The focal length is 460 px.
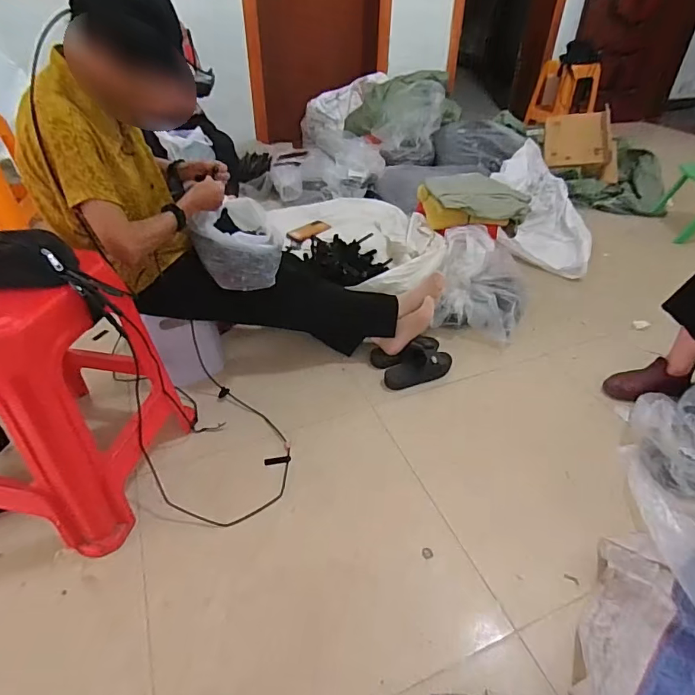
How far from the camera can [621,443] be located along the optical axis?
3.645 feet

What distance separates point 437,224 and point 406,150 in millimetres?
878

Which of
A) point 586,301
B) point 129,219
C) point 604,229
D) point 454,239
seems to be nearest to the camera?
point 129,219

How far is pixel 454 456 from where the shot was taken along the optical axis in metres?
1.10

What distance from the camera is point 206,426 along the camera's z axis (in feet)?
3.71

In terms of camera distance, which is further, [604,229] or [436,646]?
[604,229]

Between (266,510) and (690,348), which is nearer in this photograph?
(266,510)

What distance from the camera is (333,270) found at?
1403 millimetres

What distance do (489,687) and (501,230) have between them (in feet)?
4.74

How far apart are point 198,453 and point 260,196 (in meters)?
1.45

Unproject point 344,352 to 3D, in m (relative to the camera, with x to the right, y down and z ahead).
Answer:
(-0.008, 0.015, 1.339)

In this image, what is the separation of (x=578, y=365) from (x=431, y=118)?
1506mm

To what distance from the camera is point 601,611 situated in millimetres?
827

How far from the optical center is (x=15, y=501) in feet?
2.90

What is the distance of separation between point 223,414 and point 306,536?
39.0 cm

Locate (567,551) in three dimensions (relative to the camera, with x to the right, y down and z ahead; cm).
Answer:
(43.6, 40.5, 91.9)

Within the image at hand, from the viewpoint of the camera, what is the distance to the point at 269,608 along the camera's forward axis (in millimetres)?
831

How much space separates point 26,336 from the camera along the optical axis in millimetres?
711

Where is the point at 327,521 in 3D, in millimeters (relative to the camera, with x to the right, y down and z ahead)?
(-41, 362, 963)

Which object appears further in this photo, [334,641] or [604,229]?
[604,229]

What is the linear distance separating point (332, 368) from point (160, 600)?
0.69m

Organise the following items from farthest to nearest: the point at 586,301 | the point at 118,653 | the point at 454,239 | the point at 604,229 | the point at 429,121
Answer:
the point at 429,121 → the point at 604,229 → the point at 586,301 → the point at 454,239 → the point at 118,653

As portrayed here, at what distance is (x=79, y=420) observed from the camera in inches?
31.57
